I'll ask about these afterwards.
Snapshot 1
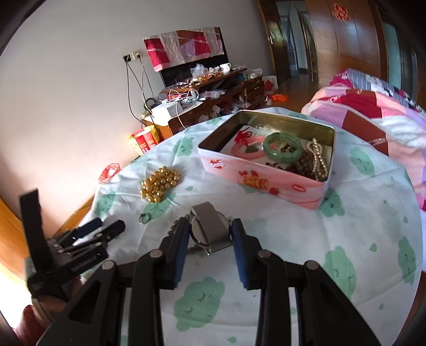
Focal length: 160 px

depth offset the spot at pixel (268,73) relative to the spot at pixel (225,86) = 812 mm
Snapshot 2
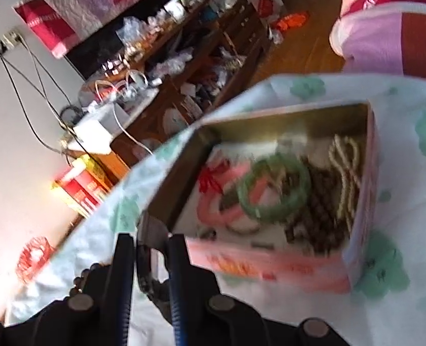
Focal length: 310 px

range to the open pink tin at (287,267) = 194 mm
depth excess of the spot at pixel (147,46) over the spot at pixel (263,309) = 1122 mm
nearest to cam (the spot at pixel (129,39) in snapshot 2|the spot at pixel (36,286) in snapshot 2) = The spot at pixel (36,286) in snapshot 2
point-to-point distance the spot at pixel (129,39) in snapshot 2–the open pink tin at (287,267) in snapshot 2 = 1484 mm
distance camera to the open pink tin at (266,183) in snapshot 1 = 203 mm
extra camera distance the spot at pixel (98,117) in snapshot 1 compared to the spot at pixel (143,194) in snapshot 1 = 837 mm
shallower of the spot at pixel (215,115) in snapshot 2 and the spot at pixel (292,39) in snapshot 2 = The spot at pixel (215,115) in snapshot 2
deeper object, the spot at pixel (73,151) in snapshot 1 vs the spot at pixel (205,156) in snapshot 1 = The spot at pixel (73,151) in snapshot 1
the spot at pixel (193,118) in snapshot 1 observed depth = 1237 mm
